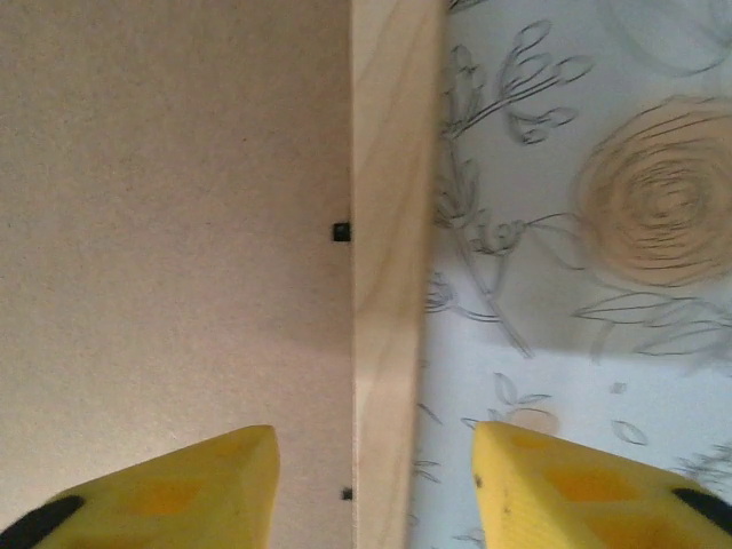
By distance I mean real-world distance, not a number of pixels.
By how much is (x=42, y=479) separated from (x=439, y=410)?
150 mm

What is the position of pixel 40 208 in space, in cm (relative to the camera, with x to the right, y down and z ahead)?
(-8.8, -1.8, 11.8)

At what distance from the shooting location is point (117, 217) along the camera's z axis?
0.115 meters

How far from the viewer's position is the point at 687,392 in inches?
4.16

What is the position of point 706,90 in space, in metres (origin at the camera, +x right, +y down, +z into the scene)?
(0.061, -0.033, 0.080)

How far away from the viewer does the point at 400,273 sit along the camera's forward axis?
0.328 ft

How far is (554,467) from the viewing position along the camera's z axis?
0.071 m

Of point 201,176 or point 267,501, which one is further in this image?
point 201,176

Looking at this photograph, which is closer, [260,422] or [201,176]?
[201,176]

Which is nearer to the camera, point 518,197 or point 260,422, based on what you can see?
point 518,197

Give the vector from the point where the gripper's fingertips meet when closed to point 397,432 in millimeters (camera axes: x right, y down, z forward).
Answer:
(6, 6, 25)

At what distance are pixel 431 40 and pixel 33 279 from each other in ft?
0.412

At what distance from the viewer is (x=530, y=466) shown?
0.232ft

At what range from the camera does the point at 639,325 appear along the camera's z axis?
101 millimetres

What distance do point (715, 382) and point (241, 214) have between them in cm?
11.9

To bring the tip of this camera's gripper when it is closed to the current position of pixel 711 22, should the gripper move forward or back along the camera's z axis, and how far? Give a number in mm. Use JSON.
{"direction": "back", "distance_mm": 18}

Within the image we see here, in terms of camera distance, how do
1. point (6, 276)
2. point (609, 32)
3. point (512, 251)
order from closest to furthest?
1. point (609, 32)
2. point (512, 251)
3. point (6, 276)

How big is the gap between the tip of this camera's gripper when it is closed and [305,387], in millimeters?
38

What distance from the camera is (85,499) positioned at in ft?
0.208

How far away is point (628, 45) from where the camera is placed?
7.9cm

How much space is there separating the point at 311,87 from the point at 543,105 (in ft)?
0.155

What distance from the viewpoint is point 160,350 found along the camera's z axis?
130 millimetres

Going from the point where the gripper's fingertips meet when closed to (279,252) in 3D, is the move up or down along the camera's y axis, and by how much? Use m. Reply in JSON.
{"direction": "up", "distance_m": 0.041}

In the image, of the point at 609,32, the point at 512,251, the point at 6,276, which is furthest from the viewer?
the point at 6,276

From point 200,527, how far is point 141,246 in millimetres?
82

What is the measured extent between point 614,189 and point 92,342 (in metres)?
0.145

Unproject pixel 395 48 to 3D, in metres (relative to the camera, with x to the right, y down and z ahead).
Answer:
(0.005, -0.042, 0.083)
